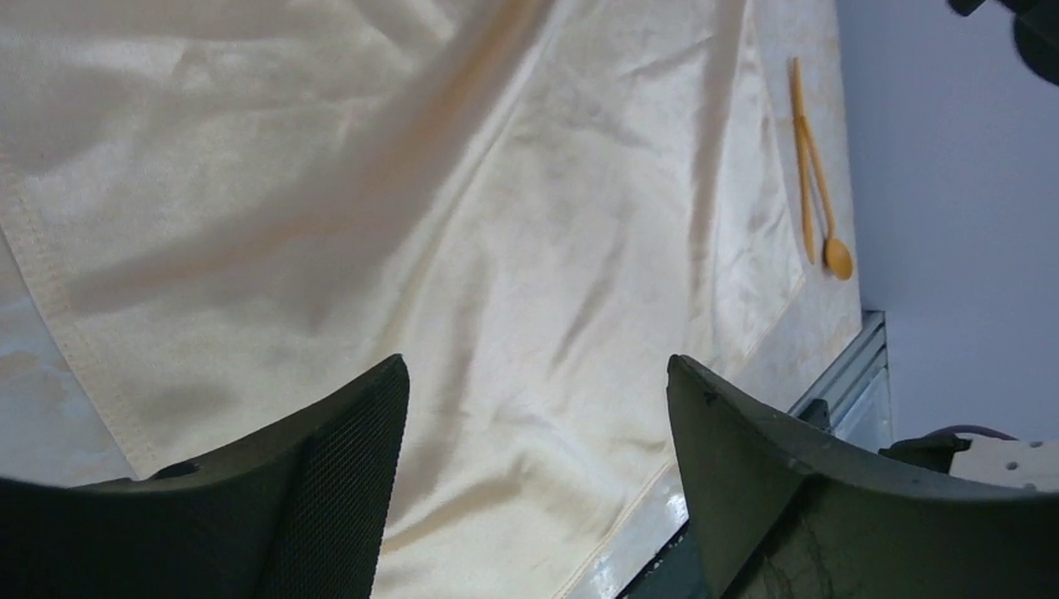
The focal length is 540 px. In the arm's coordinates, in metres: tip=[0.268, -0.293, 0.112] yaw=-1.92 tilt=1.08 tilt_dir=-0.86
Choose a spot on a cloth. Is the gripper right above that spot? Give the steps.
Cloth: pixel (329, 184)
Spot straight below the gripper: (373, 346)
Gap right in the image: about -0.020 m
Gap up in the image: about 0.065 m
Image right, in the arm's axes = (cos(yaw), sin(yaw)) = (cos(-1.92), sin(-1.92)) = (-0.342, -0.940)
Image up, in the arm's axes = (-sin(yaw), cos(yaw)) = (0.940, -0.342)
Move = gap right * image right + gap up * image up = -0.020 * (-0.342, -0.940) + 0.065 * (0.940, -0.342) = (0.068, -0.003) m
Goal = tip + move = (0.268, -0.293) + (0.068, -0.003) = (0.336, -0.296) m
Length of the move = sqrt(0.068^2 + (-0.003)^2) = 0.068 m
Lined up (within 0.02 m)? 0.068 >= 0.02, so no
